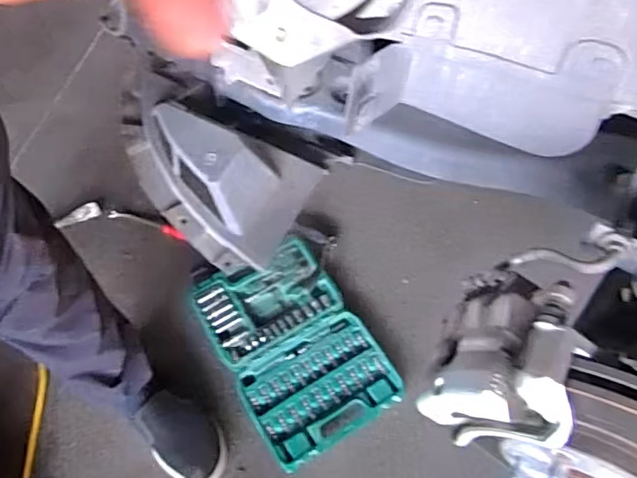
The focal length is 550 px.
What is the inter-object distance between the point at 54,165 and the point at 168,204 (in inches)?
25.19

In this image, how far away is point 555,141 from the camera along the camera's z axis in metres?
0.70

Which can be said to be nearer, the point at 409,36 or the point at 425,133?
the point at 409,36

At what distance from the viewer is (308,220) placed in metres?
1.21

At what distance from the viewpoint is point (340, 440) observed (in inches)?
37.05

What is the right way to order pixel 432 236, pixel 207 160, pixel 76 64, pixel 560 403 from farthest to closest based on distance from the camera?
pixel 76 64 > pixel 432 236 > pixel 207 160 > pixel 560 403

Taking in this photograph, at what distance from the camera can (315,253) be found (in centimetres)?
113.1

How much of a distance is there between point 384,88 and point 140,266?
0.68 m

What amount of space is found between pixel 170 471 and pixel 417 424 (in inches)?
16.96

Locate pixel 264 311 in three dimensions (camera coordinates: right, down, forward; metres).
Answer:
(-0.104, 0.139, 1.051)

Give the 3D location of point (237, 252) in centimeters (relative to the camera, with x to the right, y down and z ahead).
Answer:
(-10.9, 1.8, 74.2)

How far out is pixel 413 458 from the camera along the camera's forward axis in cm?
93.8

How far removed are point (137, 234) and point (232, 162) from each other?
0.52 metres

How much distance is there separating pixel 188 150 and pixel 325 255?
17.72 inches

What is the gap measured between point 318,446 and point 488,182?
1.702ft

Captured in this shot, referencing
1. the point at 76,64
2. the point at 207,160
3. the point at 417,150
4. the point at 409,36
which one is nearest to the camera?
the point at 409,36

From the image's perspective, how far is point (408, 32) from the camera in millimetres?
625

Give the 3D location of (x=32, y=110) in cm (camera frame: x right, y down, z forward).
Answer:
(-70.3, -31.8, 135.0)

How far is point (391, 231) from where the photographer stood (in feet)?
3.93

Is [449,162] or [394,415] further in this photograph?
[394,415]

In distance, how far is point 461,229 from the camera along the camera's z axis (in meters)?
1.18

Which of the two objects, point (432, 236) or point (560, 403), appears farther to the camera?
point (432, 236)

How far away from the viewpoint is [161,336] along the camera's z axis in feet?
3.43
